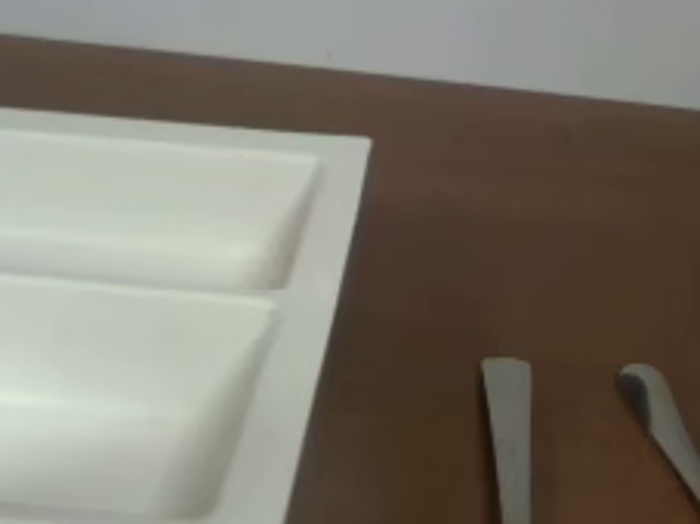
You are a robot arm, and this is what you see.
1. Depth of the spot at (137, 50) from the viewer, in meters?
The depth is 0.637 meters.
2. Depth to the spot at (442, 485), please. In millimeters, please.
Approximately 338 millimeters.
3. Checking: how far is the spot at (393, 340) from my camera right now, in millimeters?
401 millimeters, roughly.
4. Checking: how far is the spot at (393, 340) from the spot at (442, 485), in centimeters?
~7.7 centimeters
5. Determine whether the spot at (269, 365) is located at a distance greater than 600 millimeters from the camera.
No.
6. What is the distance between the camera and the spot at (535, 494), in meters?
Close to 0.335 meters.
